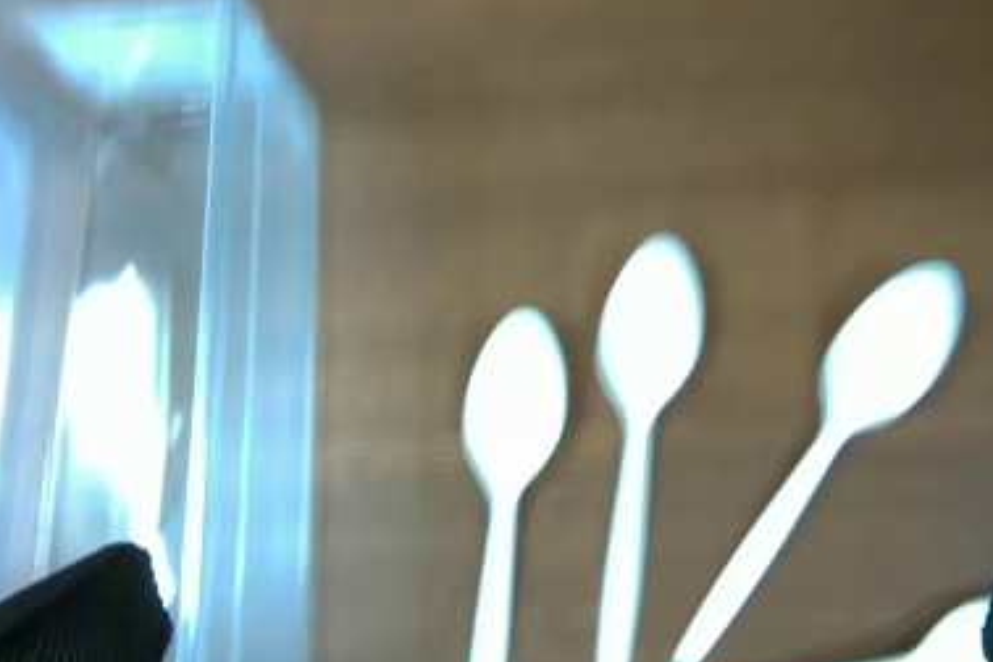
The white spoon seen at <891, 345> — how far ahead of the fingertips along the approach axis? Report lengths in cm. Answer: about 21.1 centimeters
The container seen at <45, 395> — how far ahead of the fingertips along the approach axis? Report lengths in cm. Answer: about 23.2 centimeters
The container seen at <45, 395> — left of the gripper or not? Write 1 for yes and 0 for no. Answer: 1
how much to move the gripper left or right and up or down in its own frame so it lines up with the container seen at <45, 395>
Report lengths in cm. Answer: 22.5 centimeters left and 12.3 centimeters down
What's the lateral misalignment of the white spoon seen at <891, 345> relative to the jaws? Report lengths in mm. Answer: 119 millimeters right
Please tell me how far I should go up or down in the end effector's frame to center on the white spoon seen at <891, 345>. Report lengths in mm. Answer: 86 millimeters down
